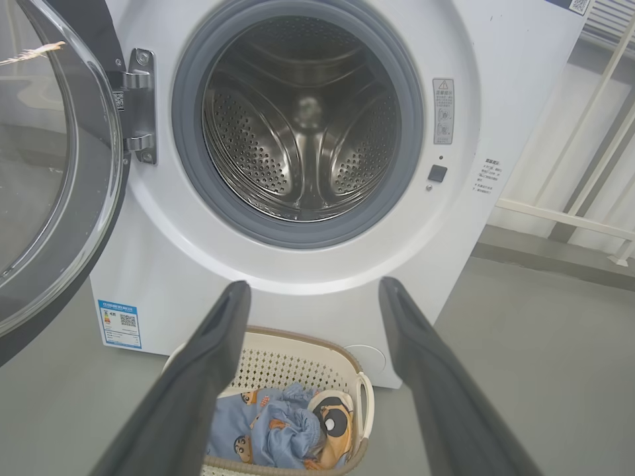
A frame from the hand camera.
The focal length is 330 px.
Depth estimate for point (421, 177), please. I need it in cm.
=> Approximately 44.3 centimeters.
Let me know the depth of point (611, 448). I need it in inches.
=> Maybe 24.7 inches.
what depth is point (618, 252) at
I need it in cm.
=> Depth: 135.4 centimeters.
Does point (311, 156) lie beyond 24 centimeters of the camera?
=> yep
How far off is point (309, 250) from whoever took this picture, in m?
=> Maybe 0.503 meters.
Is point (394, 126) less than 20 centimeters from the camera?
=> nope
